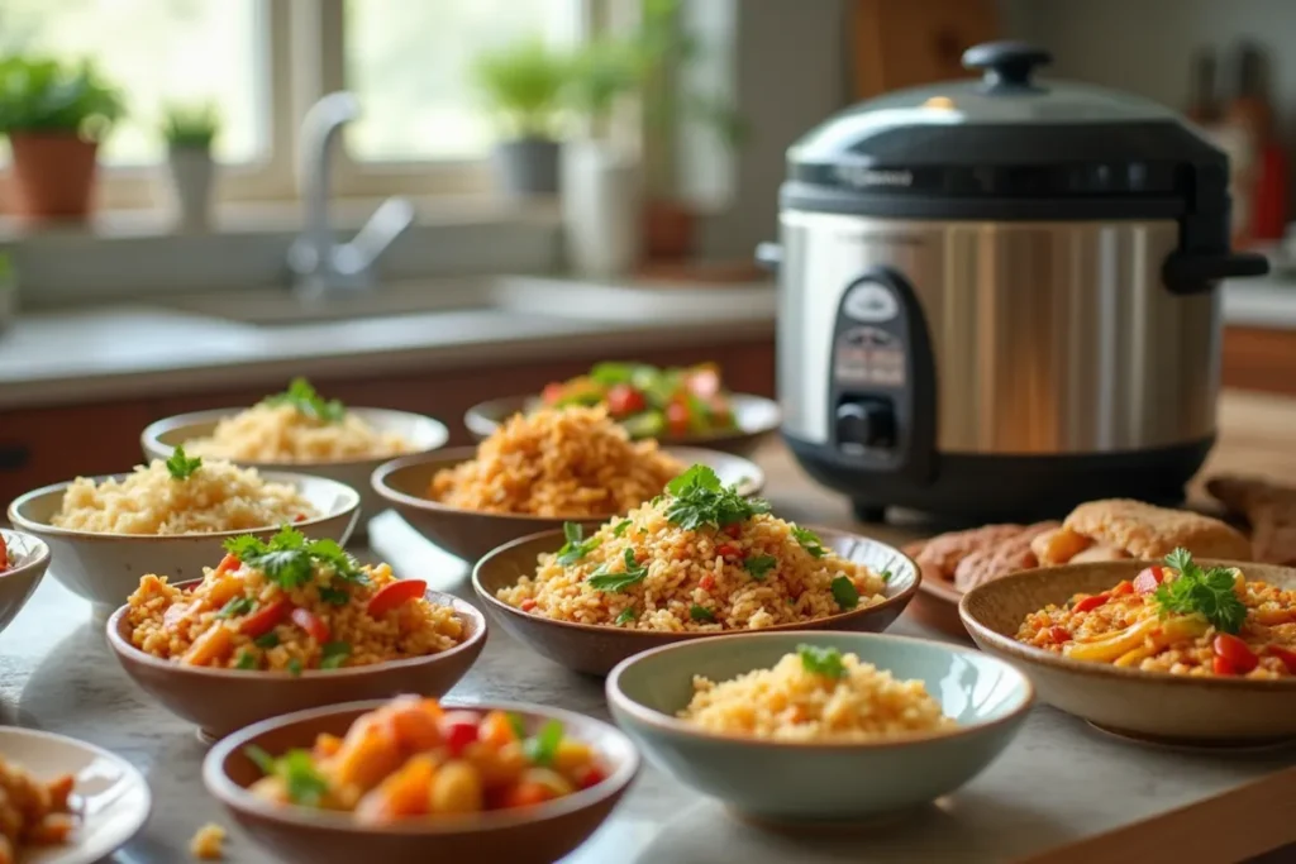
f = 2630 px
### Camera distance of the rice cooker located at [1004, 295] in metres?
1.55 m

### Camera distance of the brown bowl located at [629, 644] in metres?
1.23 m

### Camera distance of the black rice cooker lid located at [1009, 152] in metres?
1.53 m

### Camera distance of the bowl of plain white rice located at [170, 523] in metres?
1.35 m

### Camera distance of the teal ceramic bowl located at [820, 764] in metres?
1.06 m

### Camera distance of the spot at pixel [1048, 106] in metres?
1.55 m

